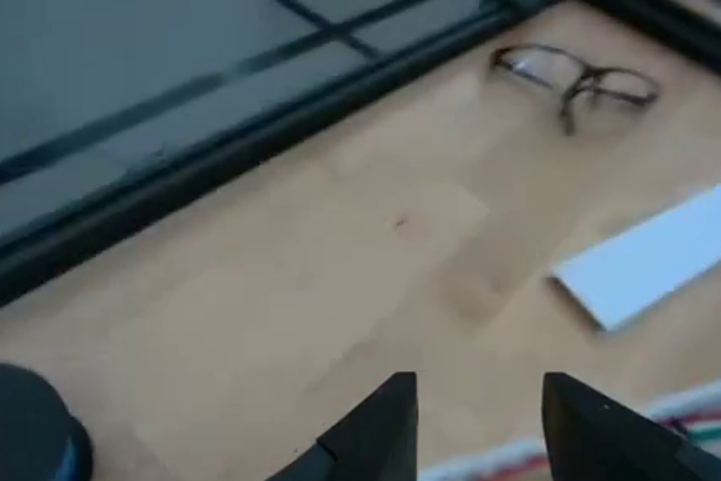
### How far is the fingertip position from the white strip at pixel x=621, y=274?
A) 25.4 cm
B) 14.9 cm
A) 25.4 cm

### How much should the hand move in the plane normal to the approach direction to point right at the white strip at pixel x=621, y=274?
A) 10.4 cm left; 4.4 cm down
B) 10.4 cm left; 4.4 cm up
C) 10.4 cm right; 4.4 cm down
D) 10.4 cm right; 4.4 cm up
C) 10.4 cm right; 4.4 cm down

